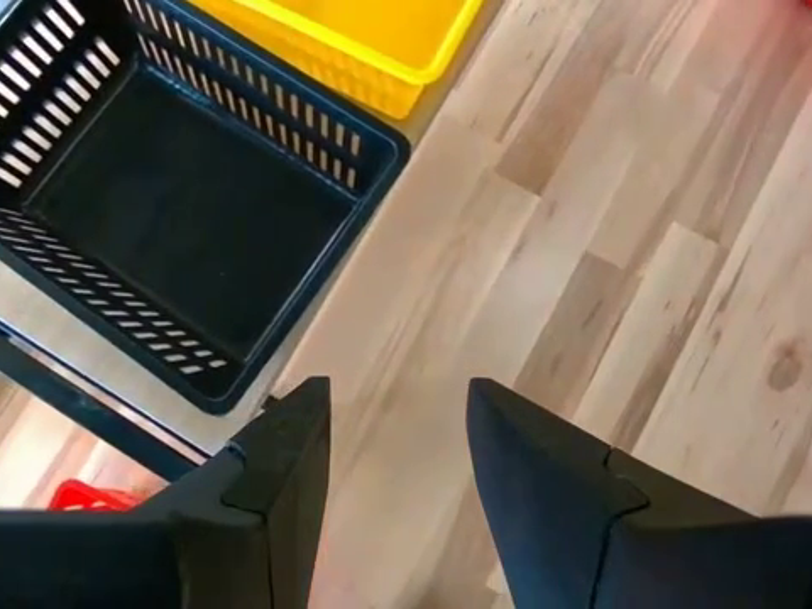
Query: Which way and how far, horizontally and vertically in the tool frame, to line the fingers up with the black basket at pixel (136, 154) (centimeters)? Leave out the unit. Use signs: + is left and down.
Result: 10.9, -3.8
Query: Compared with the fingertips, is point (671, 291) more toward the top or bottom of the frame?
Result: top
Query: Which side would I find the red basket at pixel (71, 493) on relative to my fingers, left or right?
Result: left
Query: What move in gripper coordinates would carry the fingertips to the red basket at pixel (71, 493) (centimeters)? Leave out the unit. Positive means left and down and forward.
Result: 19.7, 17.6, 19.3
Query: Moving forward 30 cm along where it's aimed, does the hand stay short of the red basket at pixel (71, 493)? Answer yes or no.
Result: no
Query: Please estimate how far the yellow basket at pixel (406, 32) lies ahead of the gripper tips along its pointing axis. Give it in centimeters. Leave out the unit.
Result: 18.2
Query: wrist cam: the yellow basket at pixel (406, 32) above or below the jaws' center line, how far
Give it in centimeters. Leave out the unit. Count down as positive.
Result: -8.9
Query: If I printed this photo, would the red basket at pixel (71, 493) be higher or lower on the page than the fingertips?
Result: lower
